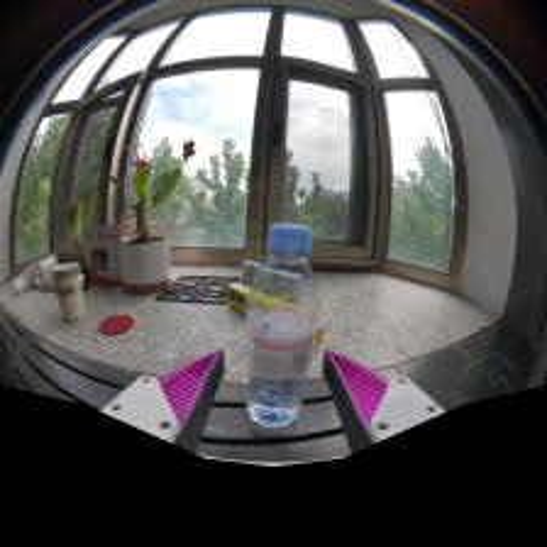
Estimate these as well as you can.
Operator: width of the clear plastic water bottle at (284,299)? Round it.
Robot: Around 5cm across.
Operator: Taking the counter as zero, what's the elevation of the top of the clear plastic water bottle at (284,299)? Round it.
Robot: Its top is 21cm up.
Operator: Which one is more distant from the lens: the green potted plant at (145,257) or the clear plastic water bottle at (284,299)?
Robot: The green potted plant is further away.
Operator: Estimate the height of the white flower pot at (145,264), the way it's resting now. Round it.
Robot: Its top is 14cm up.
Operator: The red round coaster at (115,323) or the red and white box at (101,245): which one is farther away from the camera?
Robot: My answer is the red and white box.
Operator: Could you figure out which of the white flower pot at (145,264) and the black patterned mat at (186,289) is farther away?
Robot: The black patterned mat is the farther one.
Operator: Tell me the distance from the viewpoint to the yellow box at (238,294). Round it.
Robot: Somewhere near 49cm.
